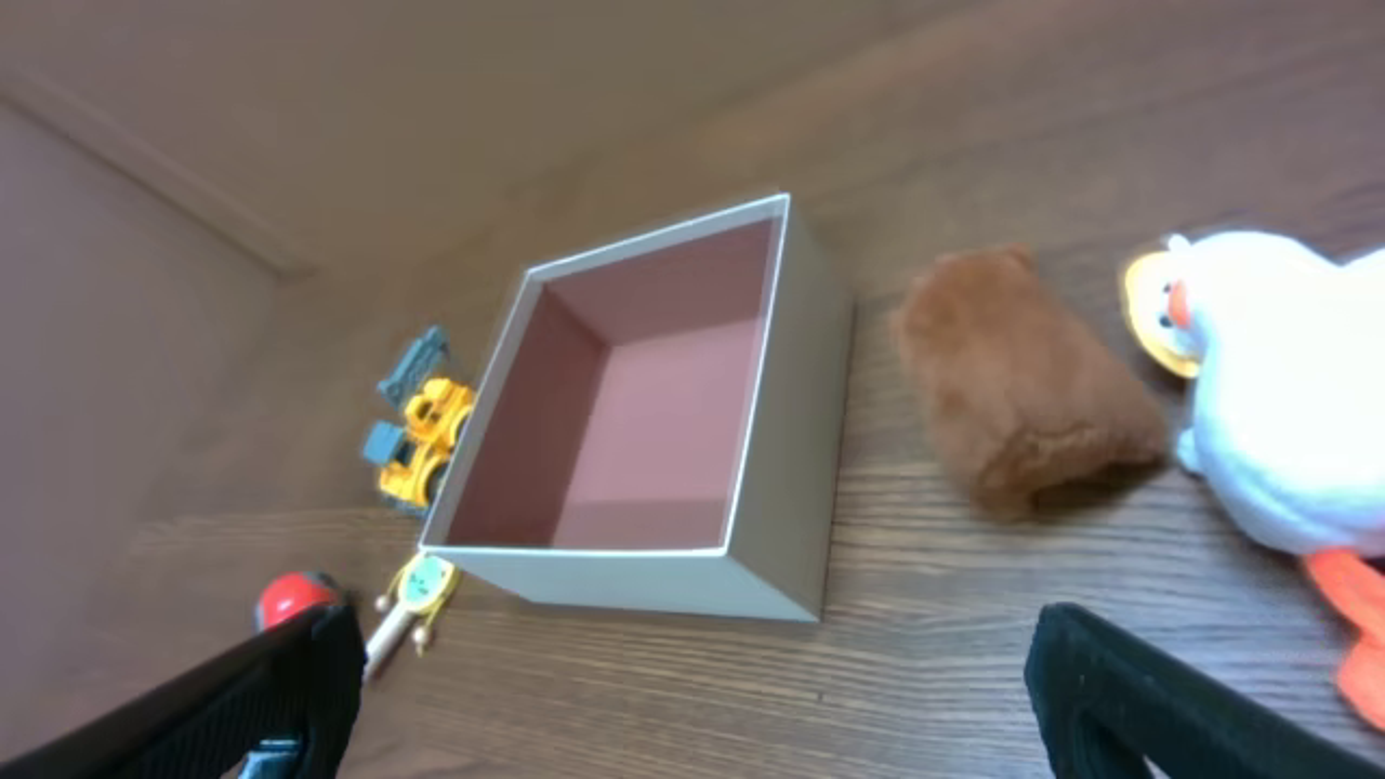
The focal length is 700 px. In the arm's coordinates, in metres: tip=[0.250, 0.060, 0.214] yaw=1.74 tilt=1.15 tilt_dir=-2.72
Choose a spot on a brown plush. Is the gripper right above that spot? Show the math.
Brown plush: pixel (1041, 412)
Where the gripper would land: below the image
Error right in the image ~ 0.056 m
Error up in the image ~ 0.117 m
Image right, in the arm's axes = (cos(yaw), sin(yaw)) = (cos(1.74), sin(1.74)) = (-0.168, 0.986)
Image up, in the arm's axes = (-sin(yaw), cos(yaw)) = (-0.986, -0.168)
Move = error right * image right + error up * image up = 0.056 * (-0.168, 0.986) + 0.117 * (-0.986, -0.168) = (-0.125, 0.036) m
New position = tip + move = (0.250, 0.060) + (-0.125, 0.036) = (0.125, 0.096) m
Distance to move = sqrt((-0.125)**2 + 0.036**2) = 0.130 m
Lined up (within 0.02 m)? 0.130 >= 0.02, so no
